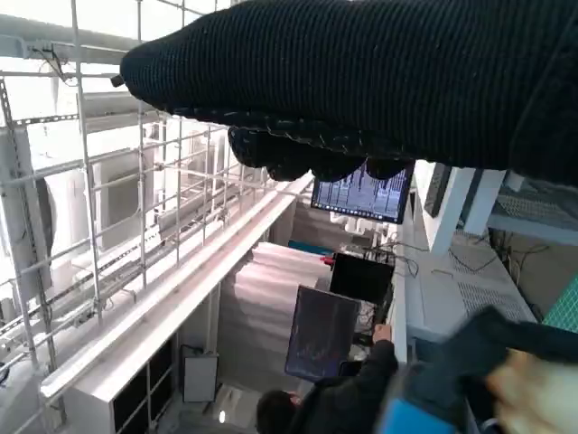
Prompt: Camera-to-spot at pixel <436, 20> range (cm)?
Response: approximately 6.8 centimetres

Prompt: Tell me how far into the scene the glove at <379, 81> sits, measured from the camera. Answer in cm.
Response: approximately 7.2 centimetres

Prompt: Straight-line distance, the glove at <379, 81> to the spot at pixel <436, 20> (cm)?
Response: approximately 1.5 centimetres

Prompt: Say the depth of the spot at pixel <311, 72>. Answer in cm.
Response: approximately 7.6 centimetres

